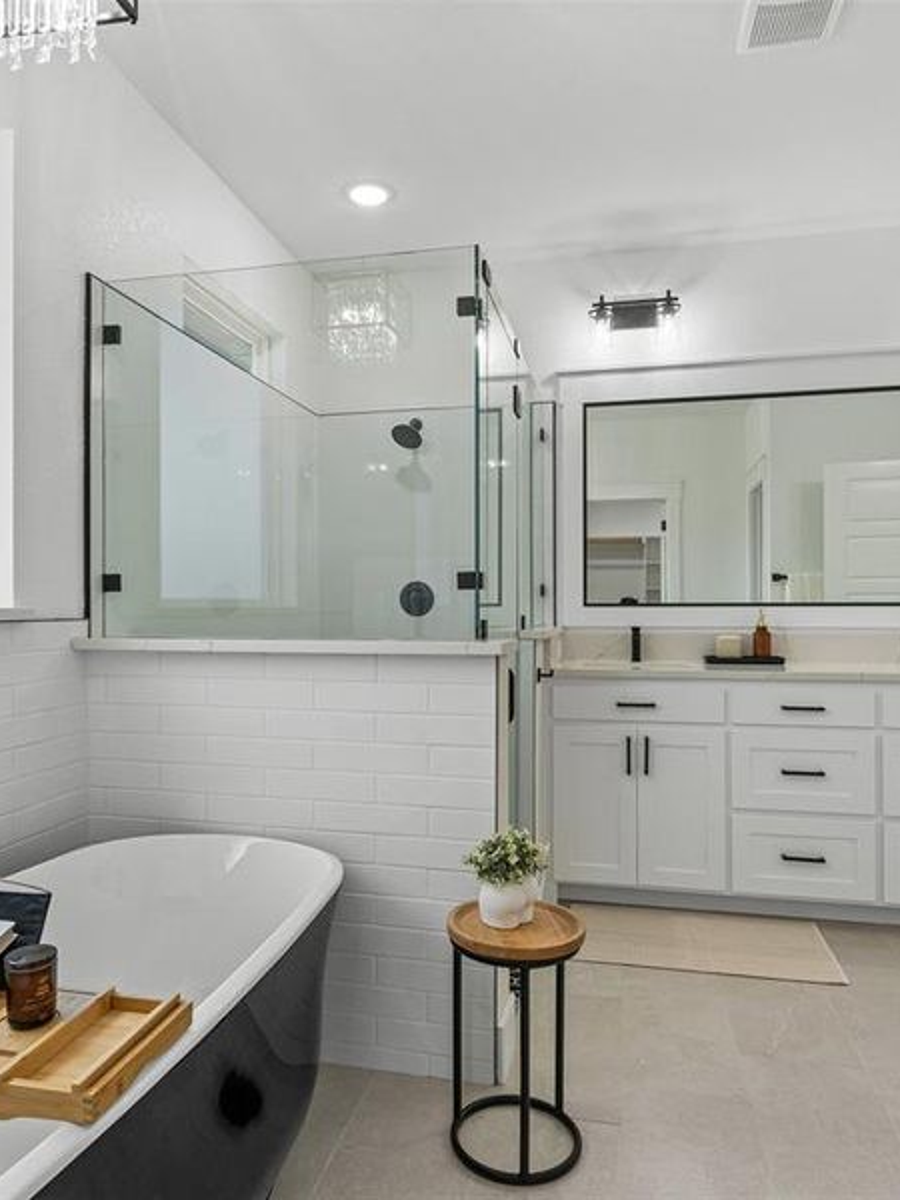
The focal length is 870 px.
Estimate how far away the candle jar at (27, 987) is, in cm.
119.5
